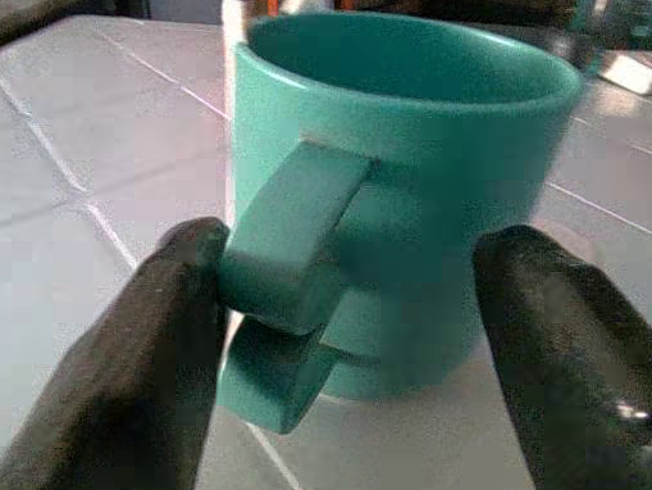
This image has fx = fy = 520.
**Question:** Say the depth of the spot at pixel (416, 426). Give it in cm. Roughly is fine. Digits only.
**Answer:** 15

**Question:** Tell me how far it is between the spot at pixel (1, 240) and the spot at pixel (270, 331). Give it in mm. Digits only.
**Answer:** 159

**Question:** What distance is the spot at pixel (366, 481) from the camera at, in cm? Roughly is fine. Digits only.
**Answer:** 13

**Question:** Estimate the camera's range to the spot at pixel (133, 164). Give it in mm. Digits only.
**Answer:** 258

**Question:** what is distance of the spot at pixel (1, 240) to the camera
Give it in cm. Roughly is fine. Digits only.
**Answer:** 20

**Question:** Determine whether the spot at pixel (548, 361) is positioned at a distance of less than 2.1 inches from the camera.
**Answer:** nope

